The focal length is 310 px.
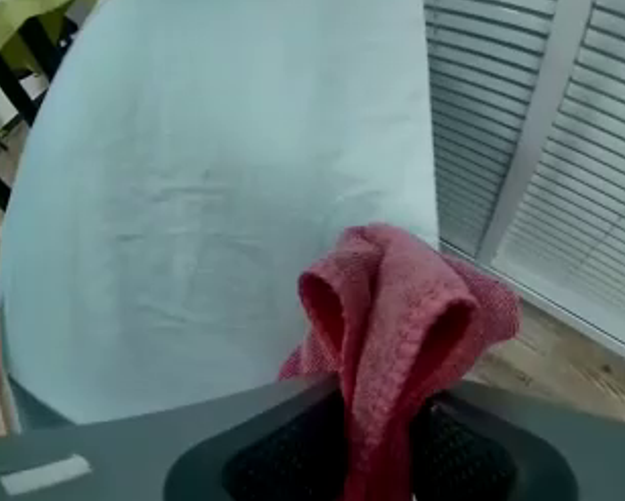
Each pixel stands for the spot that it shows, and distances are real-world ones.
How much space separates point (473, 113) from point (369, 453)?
46.2cm

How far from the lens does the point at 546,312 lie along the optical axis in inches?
22.26

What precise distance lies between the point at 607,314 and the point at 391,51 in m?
0.696

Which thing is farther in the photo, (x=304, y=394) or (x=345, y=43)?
(x=345, y=43)

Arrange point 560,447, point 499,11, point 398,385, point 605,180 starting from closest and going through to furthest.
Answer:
point 560,447 < point 398,385 < point 499,11 < point 605,180

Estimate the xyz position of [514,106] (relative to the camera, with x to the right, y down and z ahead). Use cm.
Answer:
(26.8, -19.3, 33.0)

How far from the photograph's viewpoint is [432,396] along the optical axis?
8.0cm

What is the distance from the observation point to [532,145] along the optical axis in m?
0.346

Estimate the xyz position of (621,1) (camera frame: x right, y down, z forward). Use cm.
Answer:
(29.4, -24.4, 14.6)

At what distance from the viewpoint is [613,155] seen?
26.7cm

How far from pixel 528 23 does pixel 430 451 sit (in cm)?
40.9

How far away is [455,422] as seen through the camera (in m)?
0.068

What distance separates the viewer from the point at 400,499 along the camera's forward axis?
3.57 inches

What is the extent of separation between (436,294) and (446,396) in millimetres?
31

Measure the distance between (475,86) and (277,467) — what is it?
0.463 meters

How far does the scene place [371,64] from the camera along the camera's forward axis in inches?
5.62

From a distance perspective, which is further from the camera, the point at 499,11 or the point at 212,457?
the point at 499,11

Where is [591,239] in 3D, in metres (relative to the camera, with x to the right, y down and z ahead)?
(0.456, -0.006, 0.382)

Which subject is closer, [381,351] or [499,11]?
[381,351]

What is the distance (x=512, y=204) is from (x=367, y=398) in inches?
20.27

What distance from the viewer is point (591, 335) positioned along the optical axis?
49.8 cm

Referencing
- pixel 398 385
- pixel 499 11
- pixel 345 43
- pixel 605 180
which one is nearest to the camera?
pixel 398 385

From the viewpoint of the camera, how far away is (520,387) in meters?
0.529
